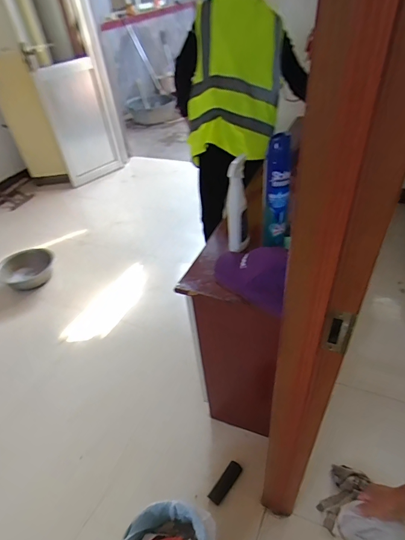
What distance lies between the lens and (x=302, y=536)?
40.65 inches

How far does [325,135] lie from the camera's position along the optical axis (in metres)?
0.357

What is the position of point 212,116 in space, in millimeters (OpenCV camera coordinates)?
(49, -648, 1601)

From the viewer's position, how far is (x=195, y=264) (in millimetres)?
1055

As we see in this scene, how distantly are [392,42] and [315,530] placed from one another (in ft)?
4.369

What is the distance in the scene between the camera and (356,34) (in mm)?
298

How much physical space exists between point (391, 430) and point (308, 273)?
3.947 ft

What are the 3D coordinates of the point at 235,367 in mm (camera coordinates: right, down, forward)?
(116, 349, 1145)

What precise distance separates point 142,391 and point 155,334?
13.62 inches

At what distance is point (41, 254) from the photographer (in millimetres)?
2375

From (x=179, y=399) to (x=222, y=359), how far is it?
3.199 ft

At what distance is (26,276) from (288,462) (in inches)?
81.20

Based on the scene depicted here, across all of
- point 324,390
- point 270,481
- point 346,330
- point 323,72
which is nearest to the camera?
point 323,72

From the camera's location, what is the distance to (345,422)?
131.9 cm

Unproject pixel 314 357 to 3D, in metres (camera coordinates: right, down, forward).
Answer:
(0.186, 0.148, 0.537)

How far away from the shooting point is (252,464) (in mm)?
1240

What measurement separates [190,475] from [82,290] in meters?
1.386

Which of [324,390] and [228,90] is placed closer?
[324,390]

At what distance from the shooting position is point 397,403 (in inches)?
54.38

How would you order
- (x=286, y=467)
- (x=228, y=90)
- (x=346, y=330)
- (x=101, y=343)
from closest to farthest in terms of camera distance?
1. (x=346, y=330)
2. (x=286, y=467)
3. (x=228, y=90)
4. (x=101, y=343)

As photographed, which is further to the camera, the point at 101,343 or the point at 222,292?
the point at 101,343

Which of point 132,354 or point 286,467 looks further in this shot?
point 132,354

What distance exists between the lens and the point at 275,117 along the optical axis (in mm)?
1707
